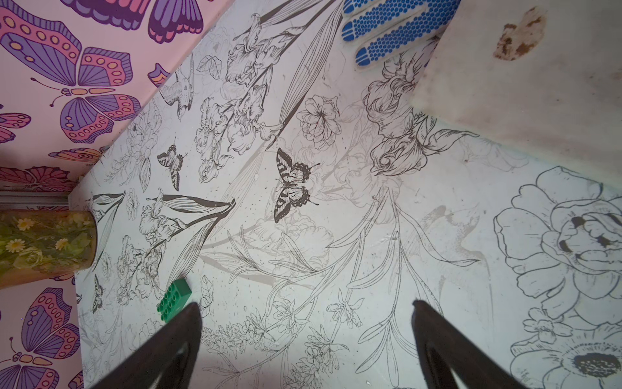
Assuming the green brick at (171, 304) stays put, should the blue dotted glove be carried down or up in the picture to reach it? Down.
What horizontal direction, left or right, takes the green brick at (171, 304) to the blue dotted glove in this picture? Right.
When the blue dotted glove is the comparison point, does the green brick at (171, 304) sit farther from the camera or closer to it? Farther.
